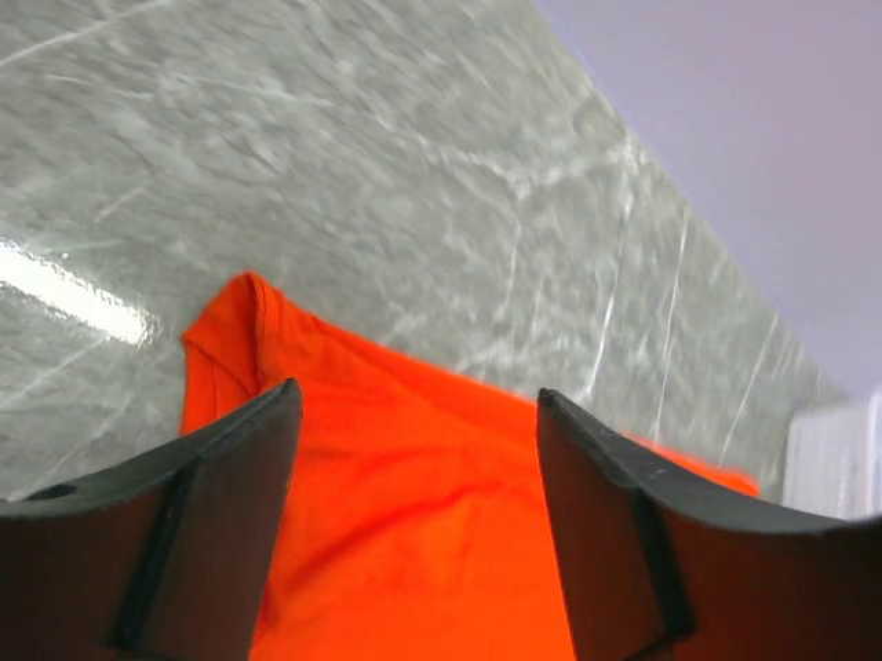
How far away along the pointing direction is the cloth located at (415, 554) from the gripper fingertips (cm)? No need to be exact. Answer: 3
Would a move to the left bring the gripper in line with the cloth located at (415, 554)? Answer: yes
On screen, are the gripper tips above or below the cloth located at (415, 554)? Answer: above
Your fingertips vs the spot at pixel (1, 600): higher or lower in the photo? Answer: higher
